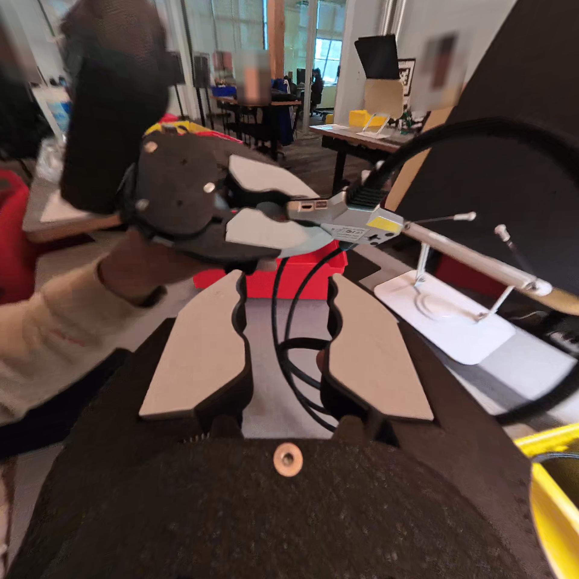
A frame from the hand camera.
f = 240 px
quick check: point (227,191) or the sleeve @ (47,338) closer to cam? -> Point (227,191) is closest.
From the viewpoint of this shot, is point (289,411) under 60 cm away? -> yep
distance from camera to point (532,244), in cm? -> 31.8 cm, roughly.
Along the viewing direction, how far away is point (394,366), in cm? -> It's about 7.5 cm away.
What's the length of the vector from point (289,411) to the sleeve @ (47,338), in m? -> Around 0.284 m.
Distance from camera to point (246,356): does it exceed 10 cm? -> nope
